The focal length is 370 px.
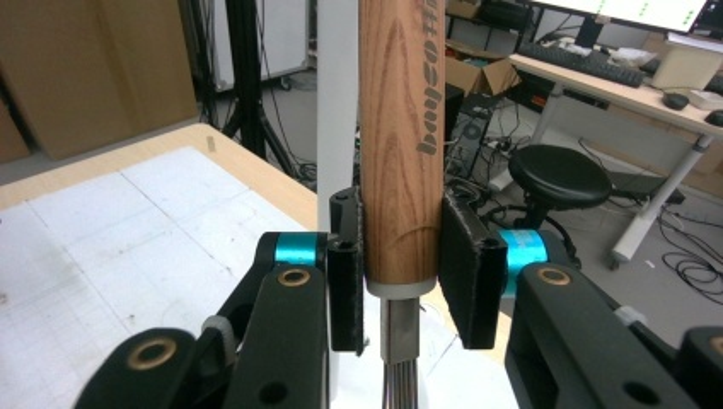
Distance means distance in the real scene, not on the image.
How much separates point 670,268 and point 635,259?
138 millimetres

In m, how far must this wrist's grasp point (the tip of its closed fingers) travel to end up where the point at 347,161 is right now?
0.081

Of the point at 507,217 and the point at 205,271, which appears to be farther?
the point at 507,217

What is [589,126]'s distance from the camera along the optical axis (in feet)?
5.795

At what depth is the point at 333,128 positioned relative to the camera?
176 millimetres

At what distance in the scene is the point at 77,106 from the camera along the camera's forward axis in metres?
1.631

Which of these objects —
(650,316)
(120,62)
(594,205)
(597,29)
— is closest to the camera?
(594,205)

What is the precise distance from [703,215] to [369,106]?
249.1 centimetres

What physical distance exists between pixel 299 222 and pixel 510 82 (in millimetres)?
2455

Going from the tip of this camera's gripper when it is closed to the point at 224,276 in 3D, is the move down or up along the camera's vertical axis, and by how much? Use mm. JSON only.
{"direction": "down", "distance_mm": 89}

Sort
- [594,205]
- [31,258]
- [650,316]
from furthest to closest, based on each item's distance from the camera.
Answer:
[650,316], [594,205], [31,258]

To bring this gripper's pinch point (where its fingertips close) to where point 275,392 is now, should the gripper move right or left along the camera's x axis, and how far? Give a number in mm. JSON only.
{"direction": "left", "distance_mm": 20}

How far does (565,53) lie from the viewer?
4.841 ft

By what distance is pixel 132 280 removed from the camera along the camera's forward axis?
1.524 ft

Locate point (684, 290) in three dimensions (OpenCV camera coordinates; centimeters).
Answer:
(128.6, 34.4, 146.2)

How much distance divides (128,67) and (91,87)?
19.1cm

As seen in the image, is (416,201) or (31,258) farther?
(31,258)

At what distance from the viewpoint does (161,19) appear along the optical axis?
1.771 m

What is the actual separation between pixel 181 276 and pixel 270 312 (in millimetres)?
475

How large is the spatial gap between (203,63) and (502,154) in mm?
1583

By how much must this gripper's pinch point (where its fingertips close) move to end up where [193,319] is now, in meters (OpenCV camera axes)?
(-0.204, 0.128, 0.318)

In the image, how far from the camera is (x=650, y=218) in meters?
1.596

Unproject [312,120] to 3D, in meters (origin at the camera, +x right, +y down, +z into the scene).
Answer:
(-0.299, -0.522, 2.310)

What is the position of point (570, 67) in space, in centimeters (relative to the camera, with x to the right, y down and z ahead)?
(81.0, -52.9, 142.3)

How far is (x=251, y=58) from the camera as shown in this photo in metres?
1.403

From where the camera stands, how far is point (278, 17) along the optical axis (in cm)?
238.0
